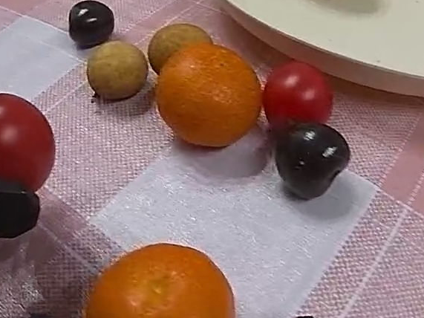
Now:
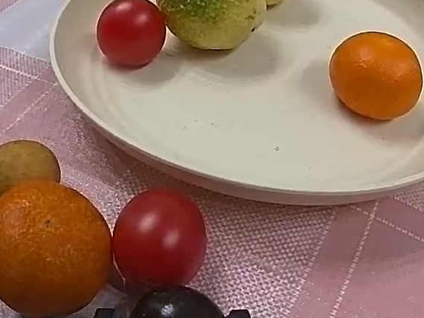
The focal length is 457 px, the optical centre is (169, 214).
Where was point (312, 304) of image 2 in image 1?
[408, 166]
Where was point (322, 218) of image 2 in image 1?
[413, 113]
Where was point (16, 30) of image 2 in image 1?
out of view
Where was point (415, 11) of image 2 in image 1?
out of view
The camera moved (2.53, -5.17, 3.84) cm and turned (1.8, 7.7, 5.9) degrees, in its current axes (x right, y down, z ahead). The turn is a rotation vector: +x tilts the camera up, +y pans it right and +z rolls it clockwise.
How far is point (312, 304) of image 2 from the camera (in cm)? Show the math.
Same point in image 1: (408, 166)
Lens distortion: too large to triangulate
Depth ≈ 14.0 cm
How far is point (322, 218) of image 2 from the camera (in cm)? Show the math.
Same point in image 1: (413, 113)
Lens distortion: too large to triangulate
Depth ≈ 15.9 cm
